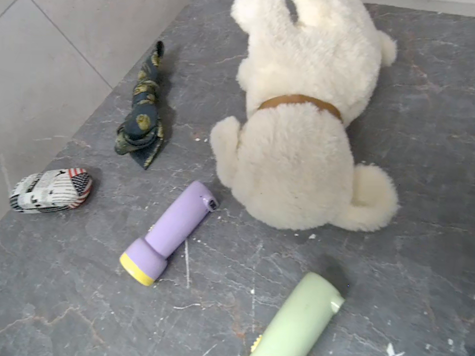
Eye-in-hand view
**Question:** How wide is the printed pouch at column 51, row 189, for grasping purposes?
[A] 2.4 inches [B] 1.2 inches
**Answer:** A

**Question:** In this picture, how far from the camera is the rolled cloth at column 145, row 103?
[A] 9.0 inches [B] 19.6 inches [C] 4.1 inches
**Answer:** B

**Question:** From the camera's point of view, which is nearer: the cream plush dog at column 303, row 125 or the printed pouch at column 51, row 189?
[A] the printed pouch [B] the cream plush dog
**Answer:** B

